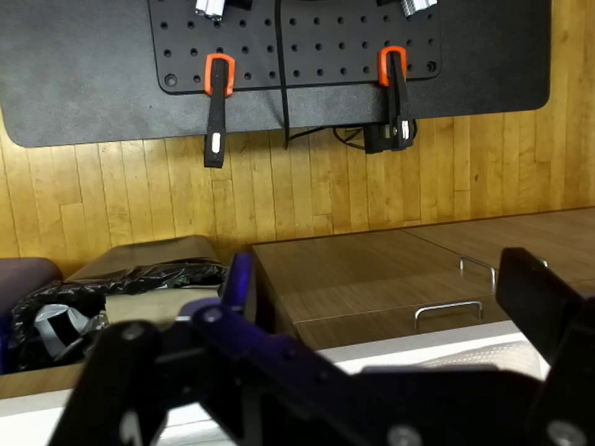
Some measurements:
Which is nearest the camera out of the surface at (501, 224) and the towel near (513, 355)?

the towel near (513, 355)

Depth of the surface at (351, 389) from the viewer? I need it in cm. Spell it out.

eight centimetres

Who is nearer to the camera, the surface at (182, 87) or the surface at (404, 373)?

the surface at (404, 373)

